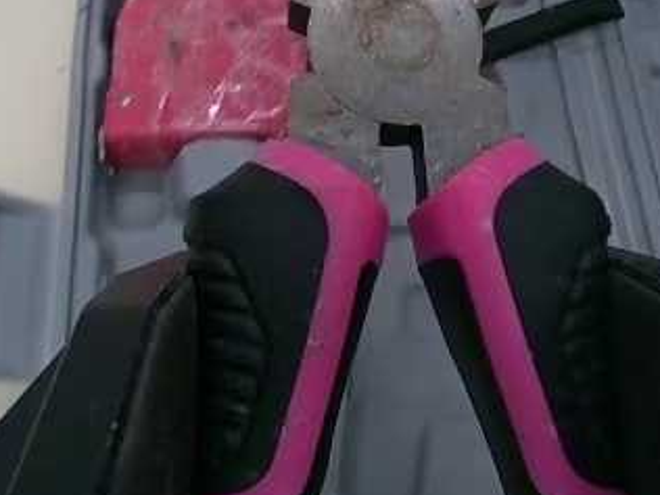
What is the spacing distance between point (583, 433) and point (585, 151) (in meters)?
0.114

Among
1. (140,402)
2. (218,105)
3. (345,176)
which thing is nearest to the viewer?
(140,402)

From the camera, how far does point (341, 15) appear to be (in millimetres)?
101

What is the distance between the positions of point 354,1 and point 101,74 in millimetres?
112

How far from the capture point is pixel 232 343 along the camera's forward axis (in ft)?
0.261

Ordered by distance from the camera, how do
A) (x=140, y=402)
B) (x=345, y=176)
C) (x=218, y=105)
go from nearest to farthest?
(x=140, y=402)
(x=345, y=176)
(x=218, y=105)

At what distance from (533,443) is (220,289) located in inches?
1.35

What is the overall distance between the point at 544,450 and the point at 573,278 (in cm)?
1.8

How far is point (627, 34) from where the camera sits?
0.193 metres

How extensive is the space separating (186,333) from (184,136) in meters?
0.114

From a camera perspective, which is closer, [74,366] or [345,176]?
[74,366]

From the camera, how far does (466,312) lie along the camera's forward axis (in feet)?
0.272

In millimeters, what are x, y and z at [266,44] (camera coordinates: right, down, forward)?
(-15, -48, 193)

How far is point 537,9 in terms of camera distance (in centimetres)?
20.0

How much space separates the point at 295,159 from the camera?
0.093 meters

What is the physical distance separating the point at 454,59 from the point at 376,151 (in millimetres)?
16

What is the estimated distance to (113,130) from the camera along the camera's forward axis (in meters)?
0.188

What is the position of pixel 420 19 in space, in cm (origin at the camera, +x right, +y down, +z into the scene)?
(1.1, -2.8, 10.1)

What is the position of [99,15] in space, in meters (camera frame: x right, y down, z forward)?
(-0.058, -0.058, 0.203)

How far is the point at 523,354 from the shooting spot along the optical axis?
7.7 cm

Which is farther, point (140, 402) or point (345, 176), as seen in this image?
point (345, 176)

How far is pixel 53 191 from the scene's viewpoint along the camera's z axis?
0.678 ft

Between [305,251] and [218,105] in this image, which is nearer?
[305,251]
